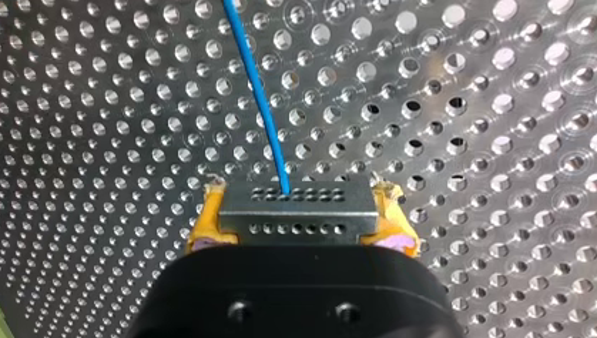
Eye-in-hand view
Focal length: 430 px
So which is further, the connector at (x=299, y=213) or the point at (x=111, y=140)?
the point at (x=111, y=140)
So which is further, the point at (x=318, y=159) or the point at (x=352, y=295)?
the point at (x=318, y=159)
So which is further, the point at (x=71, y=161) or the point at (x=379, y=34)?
the point at (x=71, y=161)
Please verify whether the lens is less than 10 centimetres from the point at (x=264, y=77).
no
